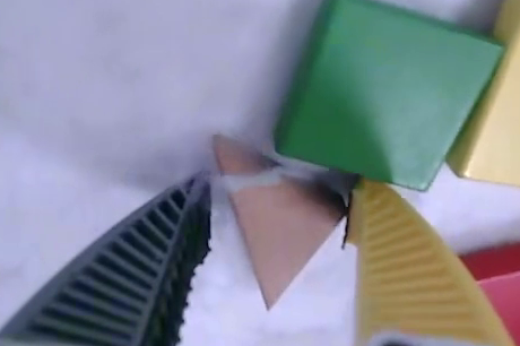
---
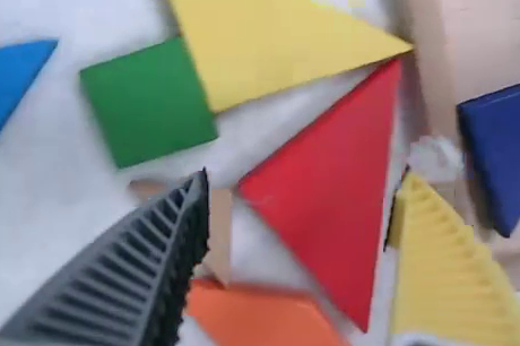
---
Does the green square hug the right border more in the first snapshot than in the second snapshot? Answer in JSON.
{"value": "yes"}
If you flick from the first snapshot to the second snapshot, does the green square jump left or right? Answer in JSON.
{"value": "left"}
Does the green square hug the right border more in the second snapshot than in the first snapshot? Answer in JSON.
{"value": "no"}
